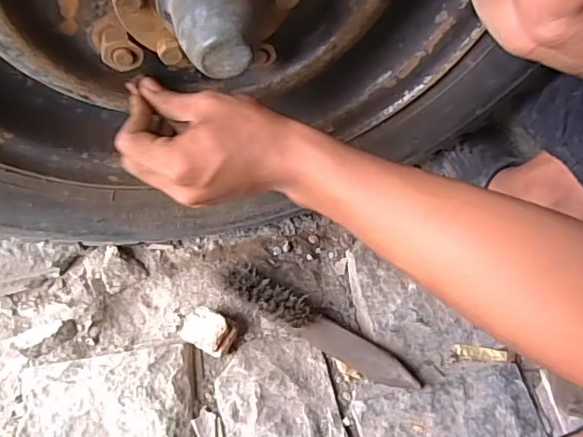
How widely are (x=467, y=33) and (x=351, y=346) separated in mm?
307

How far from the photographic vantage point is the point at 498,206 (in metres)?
0.303

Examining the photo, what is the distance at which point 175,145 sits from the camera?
351 millimetres

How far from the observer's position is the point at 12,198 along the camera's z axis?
1.420ft

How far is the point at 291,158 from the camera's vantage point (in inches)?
13.92

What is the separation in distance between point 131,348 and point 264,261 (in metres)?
0.171

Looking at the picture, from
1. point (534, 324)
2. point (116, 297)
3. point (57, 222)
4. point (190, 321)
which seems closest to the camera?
point (534, 324)

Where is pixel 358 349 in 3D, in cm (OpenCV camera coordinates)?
(6.7, 13.2, 52.5)

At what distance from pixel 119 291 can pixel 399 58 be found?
388mm

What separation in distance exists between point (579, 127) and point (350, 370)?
1.040 feet

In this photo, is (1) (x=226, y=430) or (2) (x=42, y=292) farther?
(2) (x=42, y=292)

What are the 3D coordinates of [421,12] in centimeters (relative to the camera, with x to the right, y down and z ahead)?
(10.6, -16.9, 43.2)

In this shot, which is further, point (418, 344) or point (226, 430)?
point (418, 344)

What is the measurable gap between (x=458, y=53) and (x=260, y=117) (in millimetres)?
187

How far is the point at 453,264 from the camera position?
0.298 m

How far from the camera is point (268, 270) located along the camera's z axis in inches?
23.03

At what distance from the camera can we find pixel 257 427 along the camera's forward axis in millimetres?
500

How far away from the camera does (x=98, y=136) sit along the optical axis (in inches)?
17.88

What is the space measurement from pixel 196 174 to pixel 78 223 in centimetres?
19.4

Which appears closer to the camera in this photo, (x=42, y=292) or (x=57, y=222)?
(x=57, y=222)

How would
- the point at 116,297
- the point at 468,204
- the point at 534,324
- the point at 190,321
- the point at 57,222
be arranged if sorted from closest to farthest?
the point at 534,324, the point at 468,204, the point at 57,222, the point at 190,321, the point at 116,297

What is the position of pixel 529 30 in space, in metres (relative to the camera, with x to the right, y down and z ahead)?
(0.139, -0.110, 0.309)

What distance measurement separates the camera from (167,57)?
0.336 metres
